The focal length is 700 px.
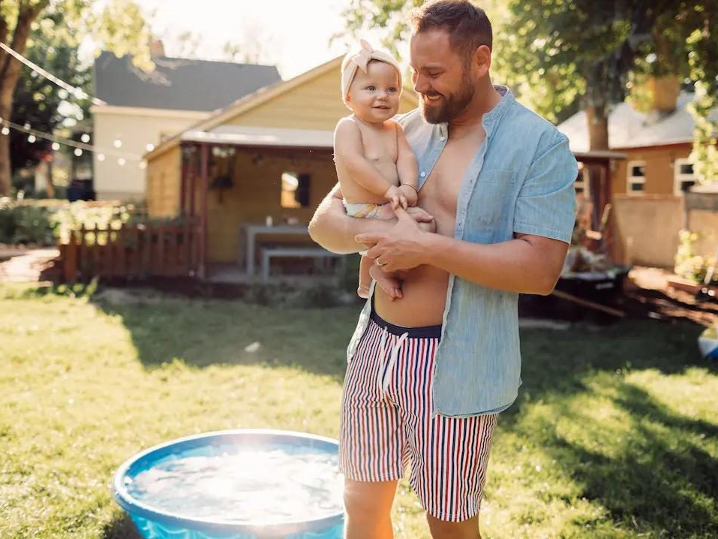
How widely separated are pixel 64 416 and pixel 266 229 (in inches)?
378

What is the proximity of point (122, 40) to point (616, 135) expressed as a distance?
1690cm

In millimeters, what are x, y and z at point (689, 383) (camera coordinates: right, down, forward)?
(3270, 1133, 6978)

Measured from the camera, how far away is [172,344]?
7.73 m

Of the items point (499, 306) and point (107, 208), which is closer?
point (499, 306)

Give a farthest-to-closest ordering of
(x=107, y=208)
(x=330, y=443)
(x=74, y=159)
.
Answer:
(x=74, y=159) → (x=107, y=208) → (x=330, y=443)

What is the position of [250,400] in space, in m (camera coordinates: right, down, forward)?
(-0.90, 1.08, 5.77)

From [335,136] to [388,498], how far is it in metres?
1.29

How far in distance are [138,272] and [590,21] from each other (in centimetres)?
844

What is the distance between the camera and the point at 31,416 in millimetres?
5109

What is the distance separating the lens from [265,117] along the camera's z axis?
1608cm

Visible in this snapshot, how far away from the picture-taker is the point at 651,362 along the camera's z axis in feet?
26.2

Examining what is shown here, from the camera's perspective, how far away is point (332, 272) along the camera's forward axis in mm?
15017

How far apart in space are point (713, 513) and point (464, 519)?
2.41 meters

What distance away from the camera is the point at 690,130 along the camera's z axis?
62.9 ft

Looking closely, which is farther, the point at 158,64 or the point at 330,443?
the point at 158,64

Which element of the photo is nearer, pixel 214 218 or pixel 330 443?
pixel 330 443

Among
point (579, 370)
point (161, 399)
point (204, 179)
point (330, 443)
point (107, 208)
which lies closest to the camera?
point (330, 443)

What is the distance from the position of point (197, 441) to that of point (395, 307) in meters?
2.16

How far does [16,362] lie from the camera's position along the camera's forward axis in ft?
21.5

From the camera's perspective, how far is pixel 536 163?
2.17 meters

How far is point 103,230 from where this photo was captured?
1236cm

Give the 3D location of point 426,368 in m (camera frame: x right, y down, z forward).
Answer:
(0.22, 0.32, 2.29)
